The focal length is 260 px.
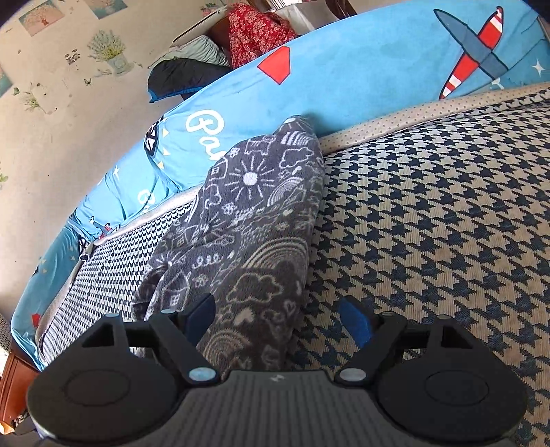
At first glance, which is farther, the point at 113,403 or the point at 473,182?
the point at 473,182

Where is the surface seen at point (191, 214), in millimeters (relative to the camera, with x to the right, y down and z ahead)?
(-114, -33, 331)

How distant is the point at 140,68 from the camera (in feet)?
4.477

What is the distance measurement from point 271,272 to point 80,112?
1.734m

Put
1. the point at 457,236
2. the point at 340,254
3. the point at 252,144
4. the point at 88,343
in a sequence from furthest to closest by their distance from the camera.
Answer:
the point at 252,144, the point at 340,254, the point at 457,236, the point at 88,343

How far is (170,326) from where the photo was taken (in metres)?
0.080

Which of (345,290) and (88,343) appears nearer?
(88,343)

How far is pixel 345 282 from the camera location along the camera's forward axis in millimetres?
209

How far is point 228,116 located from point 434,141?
0.328 metres

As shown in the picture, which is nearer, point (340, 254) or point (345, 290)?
point (345, 290)

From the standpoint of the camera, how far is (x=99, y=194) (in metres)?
0.691

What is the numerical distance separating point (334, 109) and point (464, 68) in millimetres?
214

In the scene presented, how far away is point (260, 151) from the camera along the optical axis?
0.990ft

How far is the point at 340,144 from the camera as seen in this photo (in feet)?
1.117

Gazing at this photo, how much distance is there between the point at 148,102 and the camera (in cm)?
145.4

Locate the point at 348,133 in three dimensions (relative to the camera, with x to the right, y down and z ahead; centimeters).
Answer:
(10.3, -15.1, 33.6)

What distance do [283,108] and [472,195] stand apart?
300mm

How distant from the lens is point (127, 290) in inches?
17.52

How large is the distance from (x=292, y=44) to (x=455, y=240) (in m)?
0.350

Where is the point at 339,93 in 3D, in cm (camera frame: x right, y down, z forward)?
(9.1, -21.0, 32.2)

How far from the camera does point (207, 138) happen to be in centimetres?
44.2

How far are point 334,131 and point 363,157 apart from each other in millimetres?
87

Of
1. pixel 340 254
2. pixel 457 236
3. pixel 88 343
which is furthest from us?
pixel 340 254
